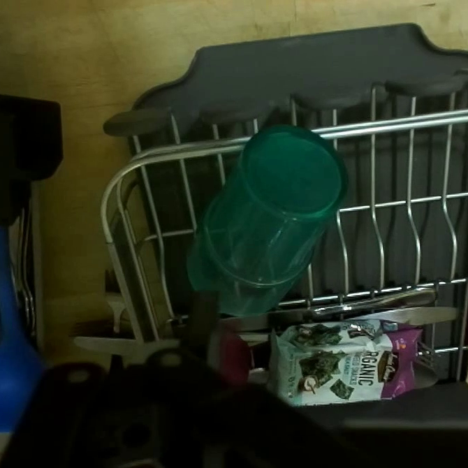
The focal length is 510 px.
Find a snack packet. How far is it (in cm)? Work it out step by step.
Location: (340, 360)
Edges: (270, 367), (415, 357)
Size in pixels = √((415 − 270)² + (367 − 357)²) = 145 px
Physical size ≈ 13.7 cm
Depth = focal length × physical size / size in pixels = 510 × 13.7 / 145 = 48.2 cm
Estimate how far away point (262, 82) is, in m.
0.409
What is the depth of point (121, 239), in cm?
38.6
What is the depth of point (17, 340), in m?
0.487
